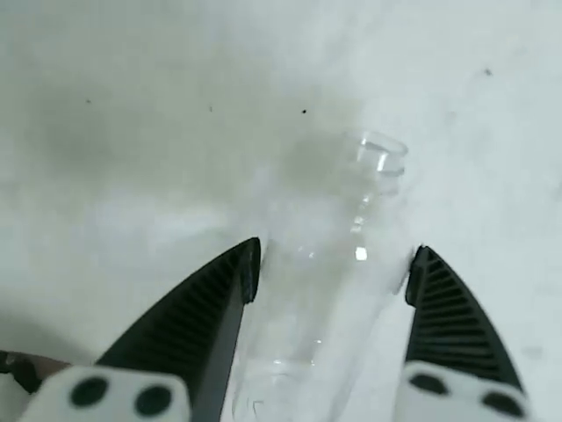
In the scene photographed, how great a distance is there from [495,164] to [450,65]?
0.036 metres

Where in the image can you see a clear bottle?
(351, 211)

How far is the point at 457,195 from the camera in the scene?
13.5cm

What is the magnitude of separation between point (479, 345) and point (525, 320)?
88mm

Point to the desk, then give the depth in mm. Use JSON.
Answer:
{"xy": [133, 88], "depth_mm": 125}

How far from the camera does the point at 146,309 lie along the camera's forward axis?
6.38 inches

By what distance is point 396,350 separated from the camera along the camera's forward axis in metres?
0.166

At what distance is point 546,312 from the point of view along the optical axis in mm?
154

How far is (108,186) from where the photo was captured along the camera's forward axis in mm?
140

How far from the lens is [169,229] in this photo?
14.6 centimetres

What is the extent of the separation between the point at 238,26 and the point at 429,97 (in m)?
0.062

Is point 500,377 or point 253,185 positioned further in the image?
point 253,185

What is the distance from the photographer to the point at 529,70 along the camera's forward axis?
118 millimetres

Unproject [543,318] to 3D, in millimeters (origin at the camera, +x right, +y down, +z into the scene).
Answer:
(100, 42, 156)

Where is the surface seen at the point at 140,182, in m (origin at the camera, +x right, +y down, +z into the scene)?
(-0.052, -0.010, 0.139)

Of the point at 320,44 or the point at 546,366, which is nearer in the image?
the point at 320,44

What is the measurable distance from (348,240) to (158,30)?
91 millimetres

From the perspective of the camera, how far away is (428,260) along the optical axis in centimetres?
12.3
